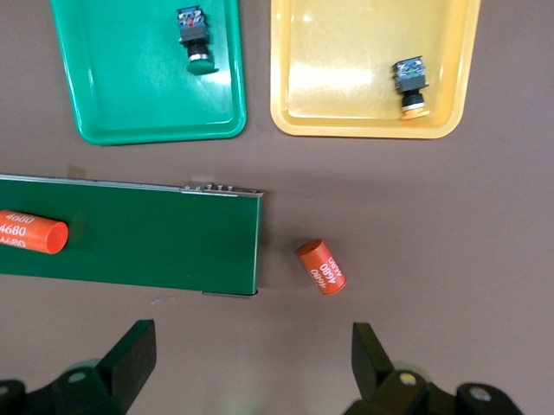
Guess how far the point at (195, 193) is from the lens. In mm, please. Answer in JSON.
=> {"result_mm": 463}
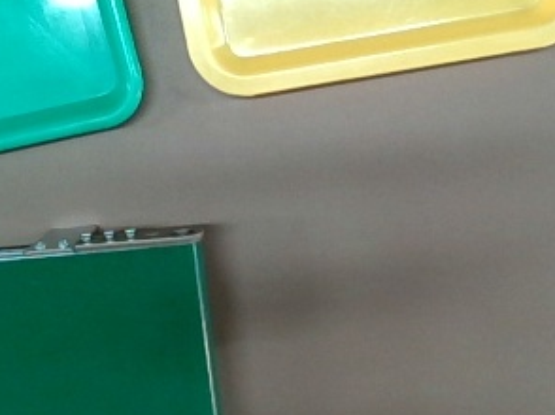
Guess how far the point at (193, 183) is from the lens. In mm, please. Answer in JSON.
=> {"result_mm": 529}
